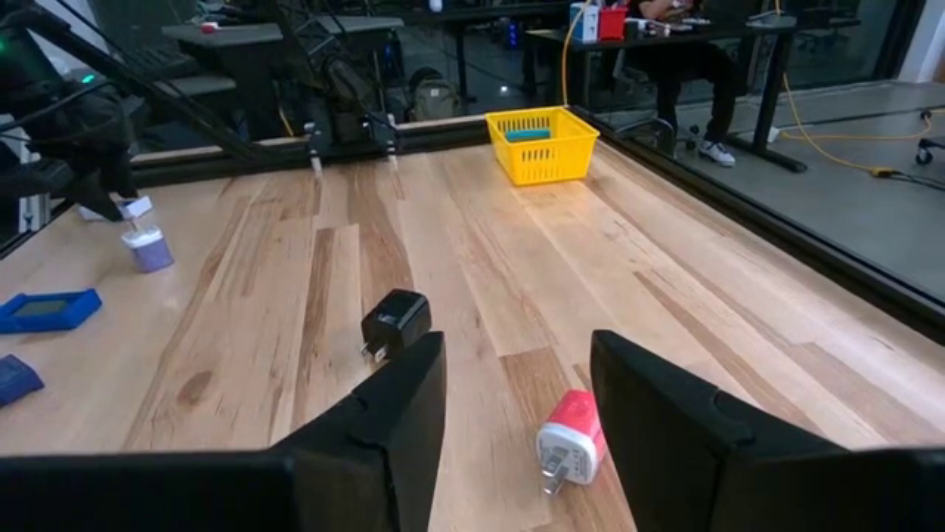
To guard the black plug at (394, 324) against a sideways collision with the red-and-white plug at (569, 442), on which side of the black plug at (394, 324) should a bumper go, left or right?
Right
Pushing the red-and-white plug at (569, 442) in a straight line until it touches the black plug at (394, 324): which way does the red-and-white plug at (569, 442) travel in the camera's view, right or left?
Left
